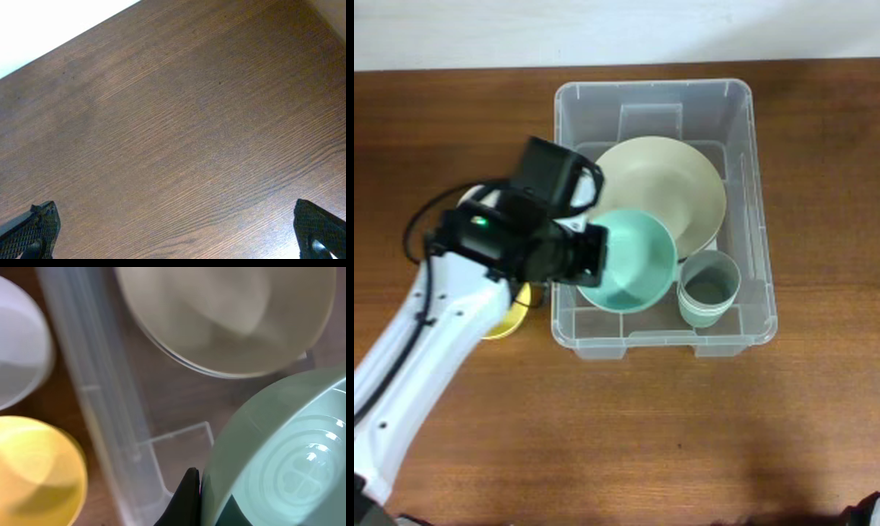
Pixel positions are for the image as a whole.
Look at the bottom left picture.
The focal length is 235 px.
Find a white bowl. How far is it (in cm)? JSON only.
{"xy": [3, 347], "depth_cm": 23.2}
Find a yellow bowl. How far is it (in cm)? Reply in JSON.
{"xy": [24, 468], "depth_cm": 23.6}
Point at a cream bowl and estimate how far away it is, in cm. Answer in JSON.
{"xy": [226, 310], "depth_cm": 25.3}
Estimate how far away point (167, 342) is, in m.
0.226
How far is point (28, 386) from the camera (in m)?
0.226
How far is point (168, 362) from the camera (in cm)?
26.7
